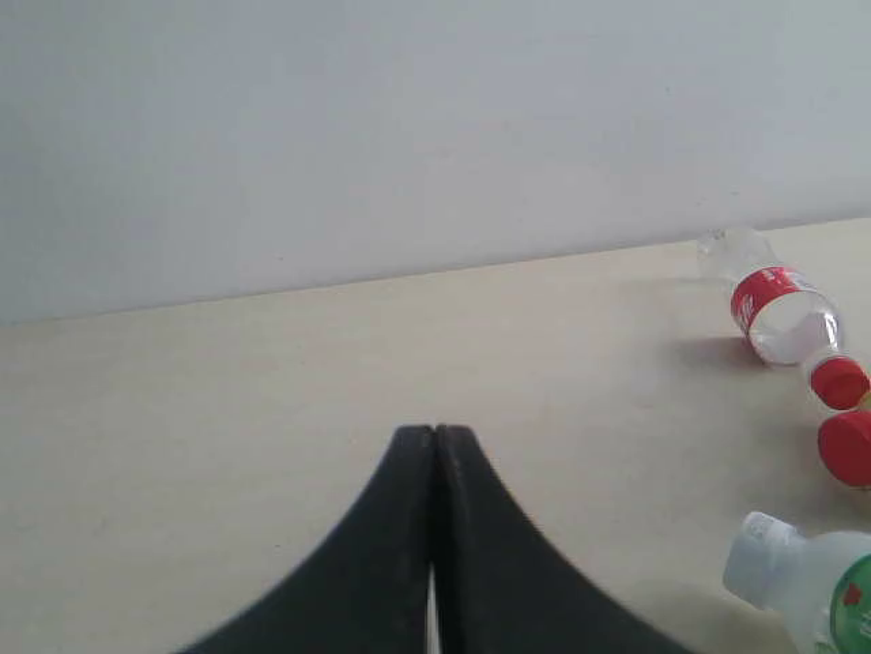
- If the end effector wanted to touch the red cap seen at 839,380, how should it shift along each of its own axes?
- It's 0.239 m to the right, 0.115 m down and 0.257 m forward in the gripper's frame.
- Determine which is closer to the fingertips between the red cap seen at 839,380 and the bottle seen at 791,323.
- Looks like the red cap.
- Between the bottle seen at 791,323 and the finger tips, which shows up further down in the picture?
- In the picture, the finger tips appear further down.
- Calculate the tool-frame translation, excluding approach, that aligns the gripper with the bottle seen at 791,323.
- The in-plane displacement from the gripper axis to the bottle seen at 791,323 amounts to 0.251 m to the right and 0.113 m down.
